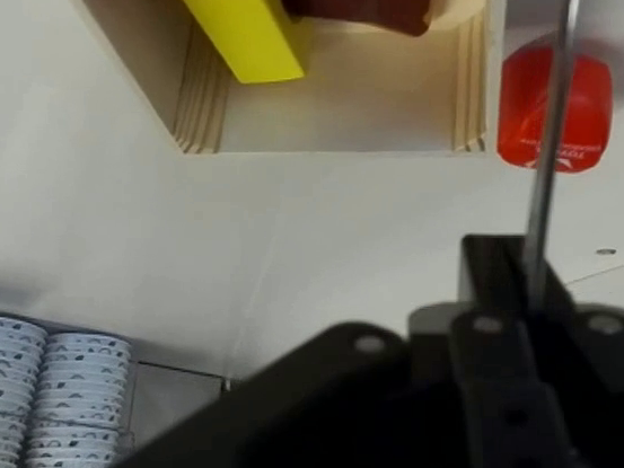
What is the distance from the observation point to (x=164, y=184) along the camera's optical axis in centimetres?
53.6

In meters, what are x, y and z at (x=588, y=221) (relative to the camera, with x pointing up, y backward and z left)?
(0.008, -0.530, -0.179)

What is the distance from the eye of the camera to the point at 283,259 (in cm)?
65.1

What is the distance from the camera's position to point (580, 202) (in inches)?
19.88

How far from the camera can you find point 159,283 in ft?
2.42

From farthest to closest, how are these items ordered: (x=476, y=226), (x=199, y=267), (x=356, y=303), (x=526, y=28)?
(x=356, y=303), (x=199, y=267), (x=476, y=226), (x=526, y=28)

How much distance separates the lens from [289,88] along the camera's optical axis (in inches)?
13.63

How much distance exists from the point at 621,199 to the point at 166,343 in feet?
1.92

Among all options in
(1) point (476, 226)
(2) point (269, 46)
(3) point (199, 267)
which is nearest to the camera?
(2) point (269, 46)

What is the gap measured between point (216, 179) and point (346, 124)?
0.654 ft

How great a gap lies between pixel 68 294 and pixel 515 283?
2.318 feet

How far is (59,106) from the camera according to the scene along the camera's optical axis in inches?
17.76

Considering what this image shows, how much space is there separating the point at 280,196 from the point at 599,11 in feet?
0.84

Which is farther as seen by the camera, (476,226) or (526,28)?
(476,226)

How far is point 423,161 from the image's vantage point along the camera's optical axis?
1.548 ft

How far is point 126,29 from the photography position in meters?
0.28

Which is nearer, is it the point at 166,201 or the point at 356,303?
the point at 166,201

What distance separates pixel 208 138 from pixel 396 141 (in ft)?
0.26

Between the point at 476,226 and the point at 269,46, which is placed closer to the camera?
the point at 269,46

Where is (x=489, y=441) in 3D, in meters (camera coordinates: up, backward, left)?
(-0.023, -0.093, -0.020)

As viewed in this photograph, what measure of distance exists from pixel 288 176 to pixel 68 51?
15.9 centimetres

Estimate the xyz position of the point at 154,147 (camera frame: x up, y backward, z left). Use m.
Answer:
(0.051, -0.487, 0.092)

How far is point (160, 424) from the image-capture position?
1.04 metres
